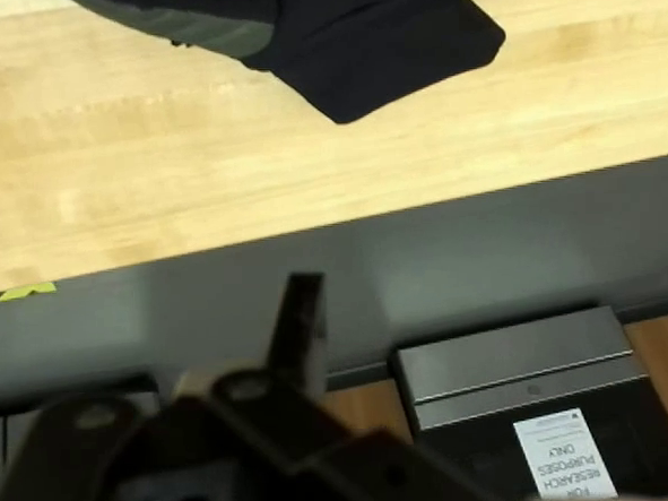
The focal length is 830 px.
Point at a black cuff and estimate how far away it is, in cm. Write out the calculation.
Pixel: (427, 37)
Edges: (299, 93), (479, 9)
Size in the image = sqrt((479 - 299)^2 + (93 - 9)^2) = 199 px
Actual size ≈ 8.6 cm
Depth = focal length * actual size / size in the image = 830 * 8.6 / 199 = 35.9 cm
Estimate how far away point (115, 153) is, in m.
0.396
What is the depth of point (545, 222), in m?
2.419
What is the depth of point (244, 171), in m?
0.432
